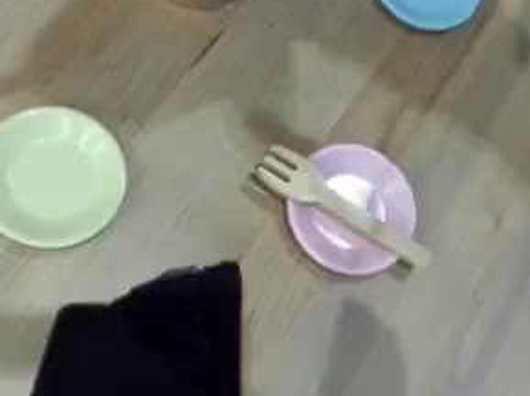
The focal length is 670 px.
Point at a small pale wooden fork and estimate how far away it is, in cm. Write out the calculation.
Position in the image: (288, 175)
Opposite edges: (264, 158), (424, 265)
Span in the image = √((424 - 264)² + (265 - 158)²) = 192 px
Physical span ≈ 11.1 cm
Depth = focal length × physical span / span in the image = 670 × 11.1 / 192 = 38.7 cm
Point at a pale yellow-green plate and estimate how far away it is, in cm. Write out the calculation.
Position in the image: (52, 167)
Opposite edges: (49, 109), (49, 248)
Span in the image = 248 - 109 = 139 px
Physical span ≈ 7.8 cm
Depth = focal length × physical span / span in the image = 670 × 7.8 / 139 = 37.6 cm
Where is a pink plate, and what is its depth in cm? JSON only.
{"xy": [362, 175], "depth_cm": 40.0}
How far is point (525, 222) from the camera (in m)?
0.426
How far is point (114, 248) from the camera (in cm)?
36.8
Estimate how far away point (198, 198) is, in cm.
38.5
